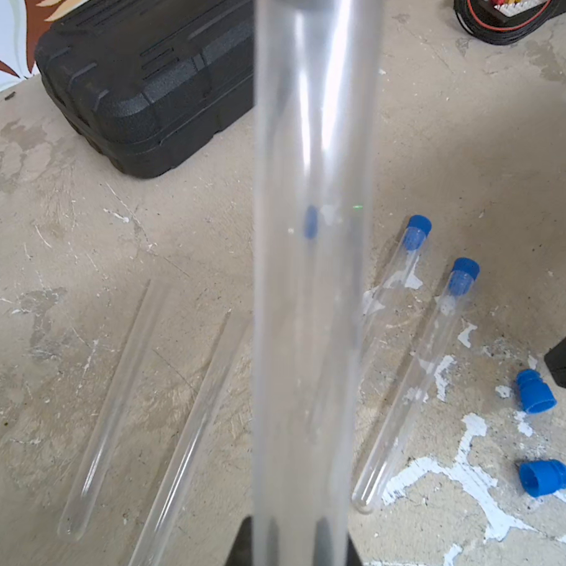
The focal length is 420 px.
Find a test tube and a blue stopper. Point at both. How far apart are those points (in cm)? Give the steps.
Test tube: at (386, 455), depth ≈ 23.3 cm
Blue stopper: at (543, 475), depth ≈ 21.1 cm
Difference in the image plane ≈ 7.5 cm
Depth difference = 23.3 - 21.1 = 2.2 cm
Distance = sqrt(difference in the image plane^2 + depth difference^2) = sqrt(7.5^2 + 2.2^2) = 7.8 cm
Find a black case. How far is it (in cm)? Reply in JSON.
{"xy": [146, 58], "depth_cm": 30.3}
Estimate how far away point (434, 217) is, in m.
0.307
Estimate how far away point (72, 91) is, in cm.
29.7
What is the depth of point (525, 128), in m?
0.344
